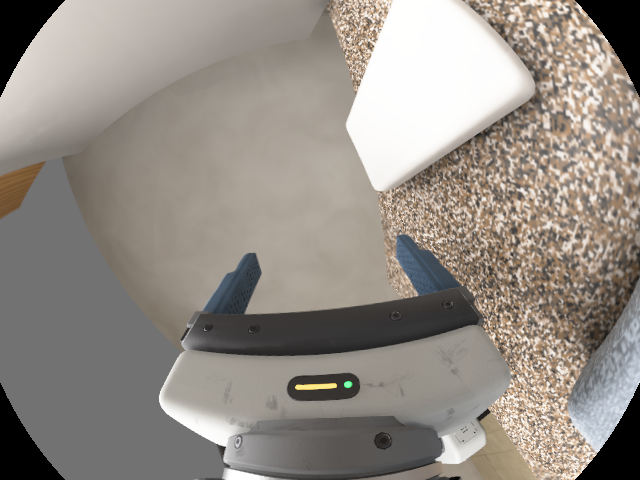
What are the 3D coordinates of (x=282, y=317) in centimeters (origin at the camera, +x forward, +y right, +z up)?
(7.4, -1.4, -2.9)

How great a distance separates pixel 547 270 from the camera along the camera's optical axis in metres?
0.070

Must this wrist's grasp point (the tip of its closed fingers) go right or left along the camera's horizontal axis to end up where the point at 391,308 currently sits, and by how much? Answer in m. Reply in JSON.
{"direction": "right", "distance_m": 0.020}

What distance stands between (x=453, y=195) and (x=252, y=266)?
165 millimetres

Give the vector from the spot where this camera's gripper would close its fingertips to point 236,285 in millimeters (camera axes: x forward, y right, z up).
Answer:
(-42, -57, -16)

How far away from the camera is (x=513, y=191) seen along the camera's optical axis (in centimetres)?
8.4

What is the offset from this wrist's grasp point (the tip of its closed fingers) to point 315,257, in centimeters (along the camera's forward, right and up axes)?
(134.5, -3.7, -11.4)

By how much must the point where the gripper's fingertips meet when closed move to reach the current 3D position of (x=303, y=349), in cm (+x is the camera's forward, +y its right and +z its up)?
(-10.4, -1.0, -2.2)

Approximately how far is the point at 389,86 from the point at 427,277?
0.123 m

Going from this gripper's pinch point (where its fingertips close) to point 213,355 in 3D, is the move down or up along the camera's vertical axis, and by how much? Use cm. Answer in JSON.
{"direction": "down", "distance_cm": 2.7}

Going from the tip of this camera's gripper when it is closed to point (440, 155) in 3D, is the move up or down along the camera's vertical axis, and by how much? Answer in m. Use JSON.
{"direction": "up", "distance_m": 0.068}

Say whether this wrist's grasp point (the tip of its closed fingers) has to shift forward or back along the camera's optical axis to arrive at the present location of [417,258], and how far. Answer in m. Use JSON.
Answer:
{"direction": "back", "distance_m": 0.043}

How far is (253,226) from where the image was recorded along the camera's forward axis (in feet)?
4.249

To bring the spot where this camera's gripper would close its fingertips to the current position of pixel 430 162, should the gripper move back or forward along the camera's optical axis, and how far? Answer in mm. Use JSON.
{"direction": "back", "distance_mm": 32}

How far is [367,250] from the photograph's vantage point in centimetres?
160.0

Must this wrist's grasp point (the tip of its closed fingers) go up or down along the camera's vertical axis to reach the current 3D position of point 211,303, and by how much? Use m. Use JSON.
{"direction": "down", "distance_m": 0.024}

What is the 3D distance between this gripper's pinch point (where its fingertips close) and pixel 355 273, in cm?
155.3

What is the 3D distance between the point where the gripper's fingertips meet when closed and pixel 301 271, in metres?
1.391

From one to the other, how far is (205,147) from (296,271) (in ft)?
3.404

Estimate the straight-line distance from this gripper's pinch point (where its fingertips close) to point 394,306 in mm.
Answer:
96
